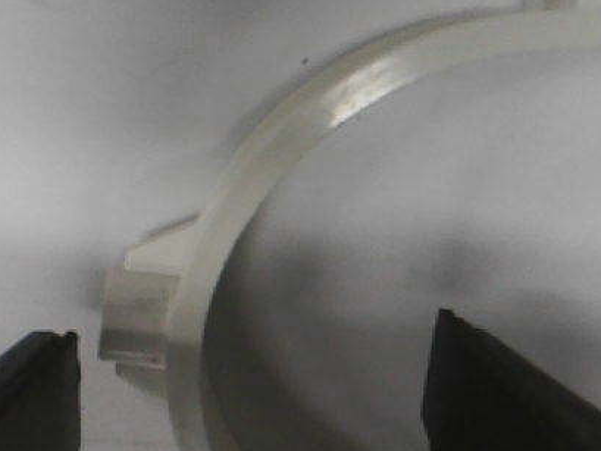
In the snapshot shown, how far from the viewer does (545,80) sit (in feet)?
0.46

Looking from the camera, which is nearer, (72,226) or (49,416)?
(49,416)

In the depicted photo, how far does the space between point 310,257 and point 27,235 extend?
0.182ft

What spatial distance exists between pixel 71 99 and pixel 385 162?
0.06 meters

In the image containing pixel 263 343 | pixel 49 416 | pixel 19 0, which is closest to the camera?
pixel 49 416

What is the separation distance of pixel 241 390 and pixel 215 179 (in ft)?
0.14

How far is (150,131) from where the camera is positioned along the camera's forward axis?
5.29 inches

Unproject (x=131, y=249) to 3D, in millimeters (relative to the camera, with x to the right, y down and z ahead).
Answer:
(-33, 5, 138)

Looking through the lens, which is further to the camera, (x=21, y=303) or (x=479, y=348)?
(x=21, y=303)

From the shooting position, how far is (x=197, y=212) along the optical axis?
0.453 ft

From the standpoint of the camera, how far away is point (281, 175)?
0.13m

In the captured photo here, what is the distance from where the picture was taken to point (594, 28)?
130 millimetres

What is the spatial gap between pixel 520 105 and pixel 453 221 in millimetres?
25

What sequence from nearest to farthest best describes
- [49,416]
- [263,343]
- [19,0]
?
1. [49,416]
2. [19,0]
3. [263,343]

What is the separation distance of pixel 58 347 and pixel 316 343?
56mm

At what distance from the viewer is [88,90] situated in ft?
0.43

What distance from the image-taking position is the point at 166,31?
0.13 metres

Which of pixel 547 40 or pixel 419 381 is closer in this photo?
pixel 547 40

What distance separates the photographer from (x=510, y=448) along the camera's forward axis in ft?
0.32

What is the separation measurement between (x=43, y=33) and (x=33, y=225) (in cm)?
3.6

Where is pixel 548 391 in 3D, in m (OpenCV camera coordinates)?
(0.032, 0.021, 0.096)

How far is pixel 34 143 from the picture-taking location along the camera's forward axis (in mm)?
132

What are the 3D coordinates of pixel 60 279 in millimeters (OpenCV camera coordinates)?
(-47, 11, 140)
